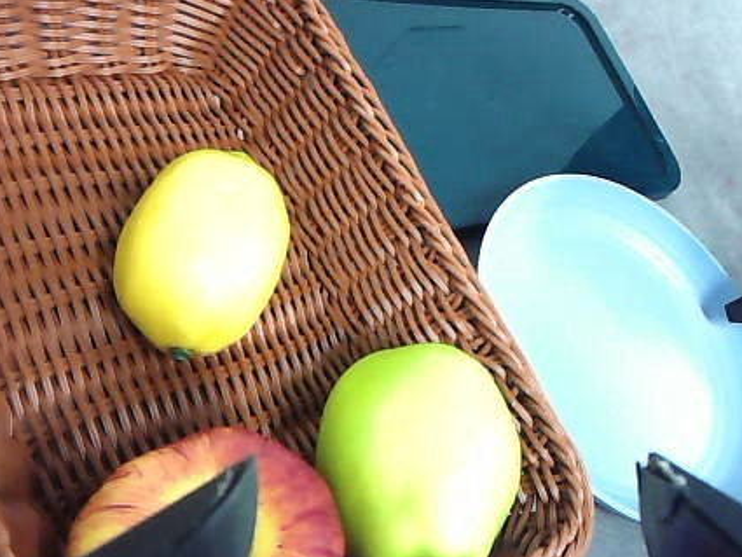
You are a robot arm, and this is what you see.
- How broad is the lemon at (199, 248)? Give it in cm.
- I'd say 5.4 cm.
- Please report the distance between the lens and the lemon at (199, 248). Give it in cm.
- Somewhere near 26.0 cm.
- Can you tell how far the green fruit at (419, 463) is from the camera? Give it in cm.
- It's about 24.4 cm away.
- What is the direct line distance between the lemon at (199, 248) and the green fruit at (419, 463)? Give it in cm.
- The distance is about 10.1 cm.
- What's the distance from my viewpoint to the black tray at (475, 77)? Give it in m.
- Maybe 0.469 m.
